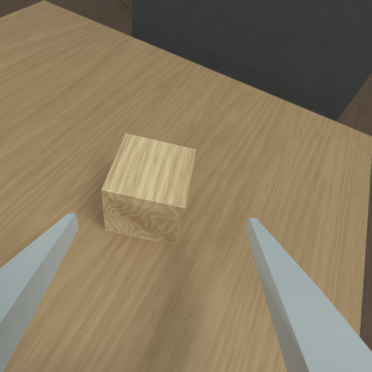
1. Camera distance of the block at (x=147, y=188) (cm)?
Depth: 19.2 cm.
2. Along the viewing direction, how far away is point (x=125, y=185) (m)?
The depth is 0.191 m.
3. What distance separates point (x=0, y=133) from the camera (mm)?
I'd say 271 mm.
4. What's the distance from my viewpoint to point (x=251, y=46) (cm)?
Somewhere near 61.9 cm.
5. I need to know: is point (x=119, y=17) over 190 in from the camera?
No.
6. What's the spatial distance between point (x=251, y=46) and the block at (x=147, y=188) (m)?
Best guess: 0.545 m.
